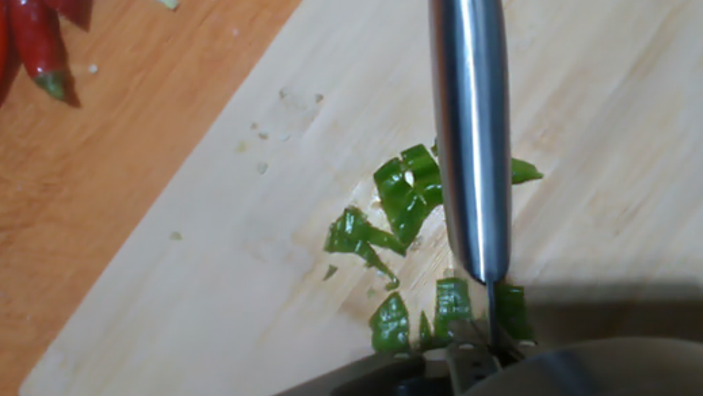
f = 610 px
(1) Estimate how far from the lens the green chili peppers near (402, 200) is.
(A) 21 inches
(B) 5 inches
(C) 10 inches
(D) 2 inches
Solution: C
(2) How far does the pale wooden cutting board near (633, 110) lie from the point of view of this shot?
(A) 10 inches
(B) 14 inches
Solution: A
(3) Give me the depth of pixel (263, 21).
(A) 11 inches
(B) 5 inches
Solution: A
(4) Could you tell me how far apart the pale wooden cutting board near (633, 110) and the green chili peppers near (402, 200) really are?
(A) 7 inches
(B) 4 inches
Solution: B
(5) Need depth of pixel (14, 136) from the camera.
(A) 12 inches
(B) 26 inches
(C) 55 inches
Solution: A
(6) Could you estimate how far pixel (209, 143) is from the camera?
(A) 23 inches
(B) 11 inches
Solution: B
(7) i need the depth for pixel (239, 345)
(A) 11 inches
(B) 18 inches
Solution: A
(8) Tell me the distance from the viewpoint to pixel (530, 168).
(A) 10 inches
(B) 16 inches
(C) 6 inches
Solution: A
